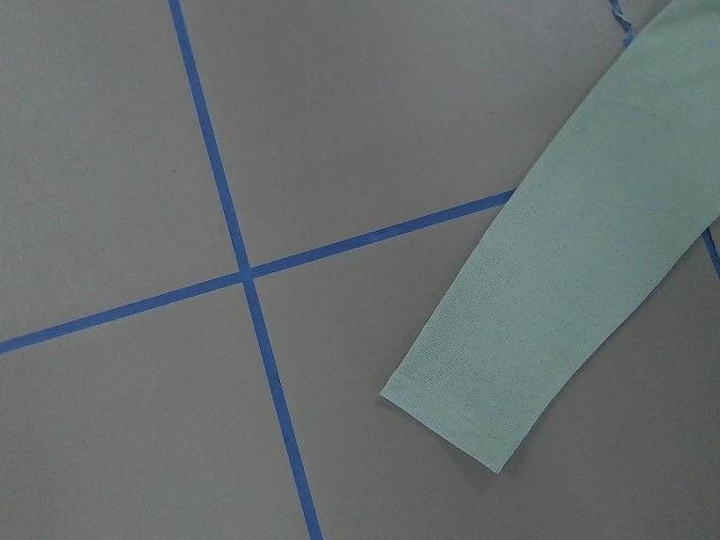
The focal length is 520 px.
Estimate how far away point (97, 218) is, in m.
0.48
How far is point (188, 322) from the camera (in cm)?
46.0
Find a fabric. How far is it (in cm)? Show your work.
Pixel: (621, 194)
Edges: (526, 178), (657, 284)
Span in the image = sqrt((657 - 526)^2 + (284 - 178)^2) = 169 px
Real span ≈ 14.4 cm
Depth = focal length * real span / span in the image = 520 * 14.4 / 169 = 44.3 cm
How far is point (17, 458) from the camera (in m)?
0.45
